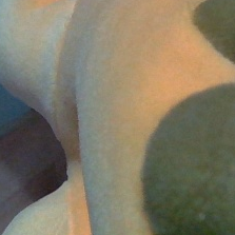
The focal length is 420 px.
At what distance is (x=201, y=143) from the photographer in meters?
0.056

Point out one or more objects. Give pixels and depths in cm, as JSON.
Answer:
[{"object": "orange-yellow plush animal", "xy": [233, 75], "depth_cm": 6.2}]

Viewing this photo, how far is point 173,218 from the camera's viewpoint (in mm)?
56

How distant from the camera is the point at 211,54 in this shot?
6.4 cm

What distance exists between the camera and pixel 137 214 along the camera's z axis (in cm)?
6.1

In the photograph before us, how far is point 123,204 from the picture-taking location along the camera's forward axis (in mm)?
63

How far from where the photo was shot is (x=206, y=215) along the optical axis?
0.174 feet

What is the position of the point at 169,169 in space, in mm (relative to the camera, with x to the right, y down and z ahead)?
(7, 7, 57)

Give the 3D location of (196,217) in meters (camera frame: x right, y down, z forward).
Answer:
(0.010, 0.012, 0.054)

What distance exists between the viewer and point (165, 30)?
0.068m

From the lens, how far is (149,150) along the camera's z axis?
6.1 centimetres

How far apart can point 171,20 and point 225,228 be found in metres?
0.035
